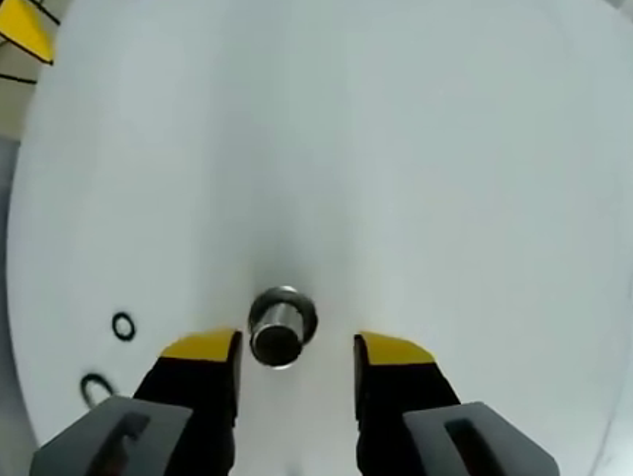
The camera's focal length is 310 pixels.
What's the distance to point (180, 332) from the camera position?
A) 7.6 centimeters
B) 73.9 centimeters
C) 34.7 centimeters
D) 16.3 centimeters

D

What distance separates point (121, 371) from the camera?
A) 15.7 centimeters
B) 10.2 centimeters
C) 23.9 centimeters

A

How far back from point (366, 355) is point (231, 241) along the optical axis?
A) 4.4 centimeters
B) 7.5 centimeters
C) 1.5 centimeters
D) 2.6 centimeters

B

Quick one: depth of point (463, 22)?
A) 29.1 centimeters
B) 13.3 centimeters
C) 19.7 centimeters
D) 42.9 centimeters

C

Along the viewing direction, how far away is point (473, 308)?
A) 7.9 centimeters
B) 17.4 centimeters
C) 38.3 centimeters

B

Distance of point (180, 332) relative to point (145, 336)?
A) 5.3 centimeters
B) 2.4 centimeters
C) 1.1 centimeters
D) 0.5 centimeters

B

